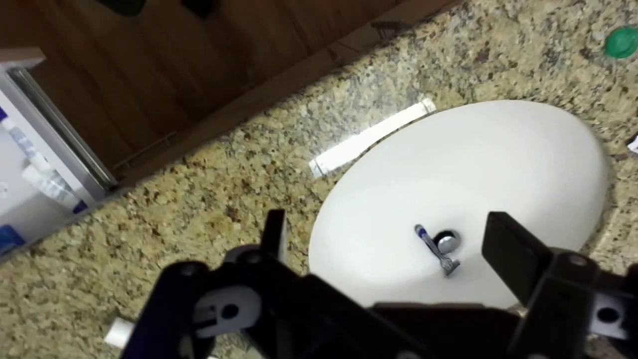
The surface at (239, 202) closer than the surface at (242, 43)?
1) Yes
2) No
1
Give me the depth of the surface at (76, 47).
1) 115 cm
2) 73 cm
1
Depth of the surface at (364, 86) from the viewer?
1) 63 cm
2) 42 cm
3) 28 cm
2
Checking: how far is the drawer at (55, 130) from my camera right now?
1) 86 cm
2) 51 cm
2
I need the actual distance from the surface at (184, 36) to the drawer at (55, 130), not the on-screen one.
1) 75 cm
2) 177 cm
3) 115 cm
1
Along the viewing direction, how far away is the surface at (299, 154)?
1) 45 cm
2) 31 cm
1
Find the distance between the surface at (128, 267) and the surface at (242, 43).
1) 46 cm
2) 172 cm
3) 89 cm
3
